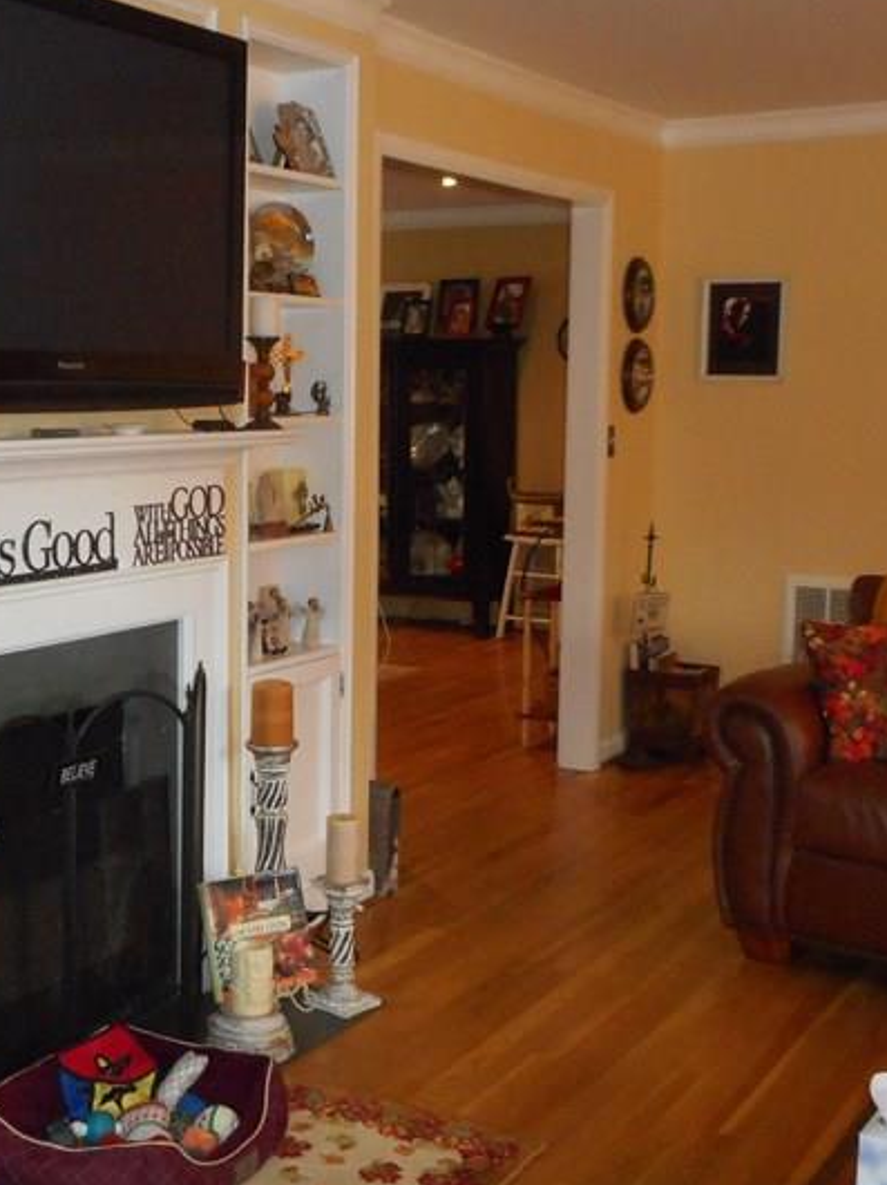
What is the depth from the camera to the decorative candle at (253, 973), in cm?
357.5
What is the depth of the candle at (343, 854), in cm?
384.3
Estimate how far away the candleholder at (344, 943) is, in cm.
386.8
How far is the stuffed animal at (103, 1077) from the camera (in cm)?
315.5
